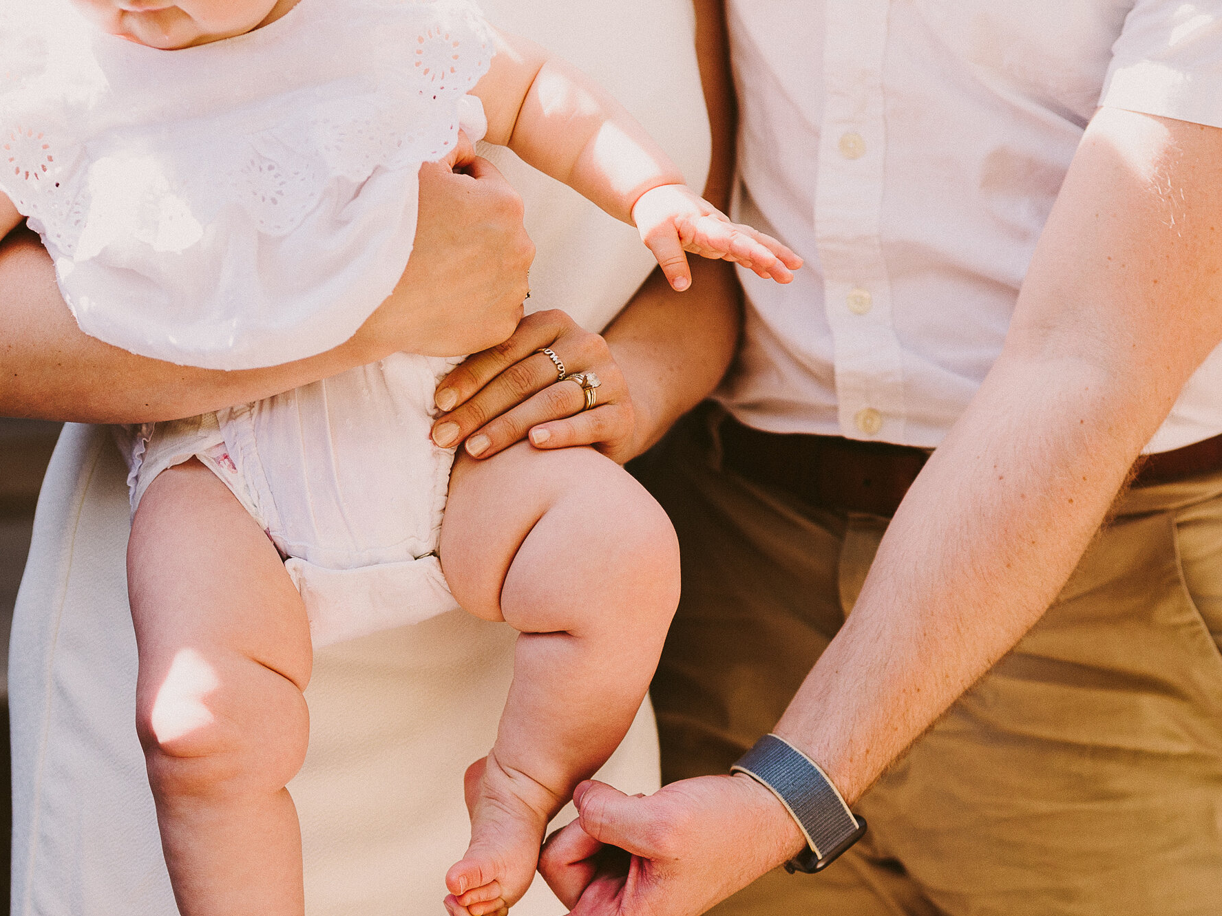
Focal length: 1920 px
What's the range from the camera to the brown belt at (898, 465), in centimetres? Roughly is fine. 101 cm
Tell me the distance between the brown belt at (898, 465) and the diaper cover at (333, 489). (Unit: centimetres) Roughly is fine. 32 cm
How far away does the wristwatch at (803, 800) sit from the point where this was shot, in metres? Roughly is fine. 0.83 m
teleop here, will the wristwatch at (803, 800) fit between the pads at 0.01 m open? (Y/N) N
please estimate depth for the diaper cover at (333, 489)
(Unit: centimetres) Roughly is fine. 86 cm
